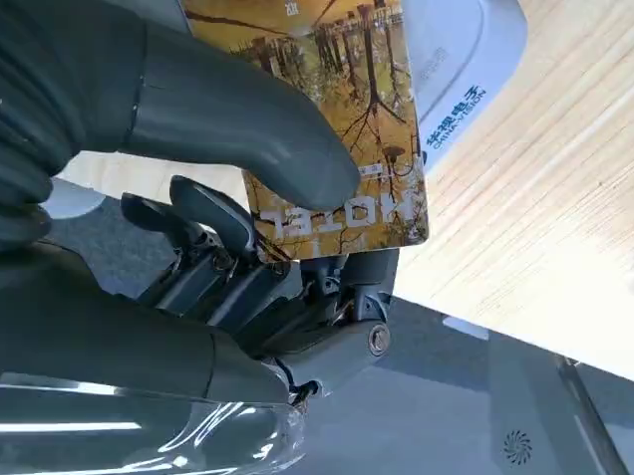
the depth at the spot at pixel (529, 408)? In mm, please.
Depth: 1318 millimetres.
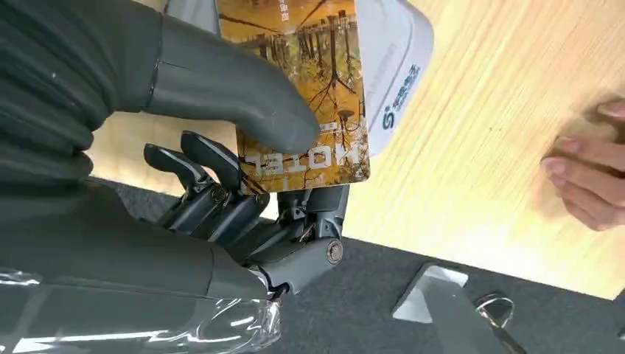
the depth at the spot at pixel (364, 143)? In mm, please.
Depth: 116 millimetres.
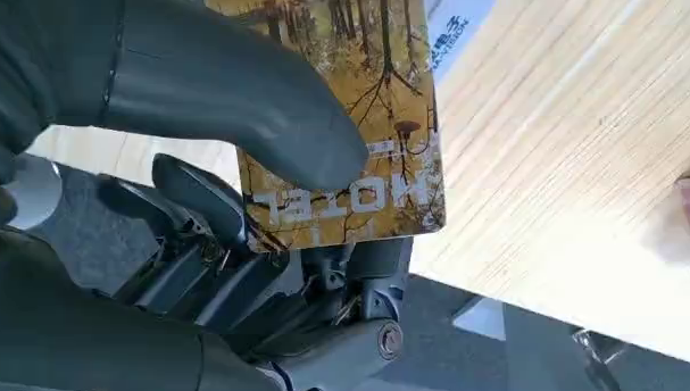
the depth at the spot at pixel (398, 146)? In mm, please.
Depth: 115 millimetres.
